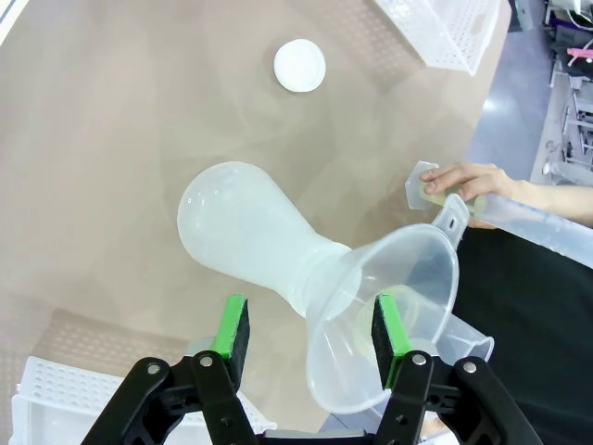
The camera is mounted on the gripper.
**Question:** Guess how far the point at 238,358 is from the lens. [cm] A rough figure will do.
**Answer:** around 12 cm

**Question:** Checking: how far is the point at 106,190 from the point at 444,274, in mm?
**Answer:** around 262 mm

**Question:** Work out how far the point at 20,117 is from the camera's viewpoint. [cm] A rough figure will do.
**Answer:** around 19 cm

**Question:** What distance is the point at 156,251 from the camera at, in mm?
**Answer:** around 292 mm

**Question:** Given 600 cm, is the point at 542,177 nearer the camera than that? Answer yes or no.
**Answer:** yes

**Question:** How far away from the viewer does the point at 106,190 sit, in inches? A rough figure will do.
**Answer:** around 10 in

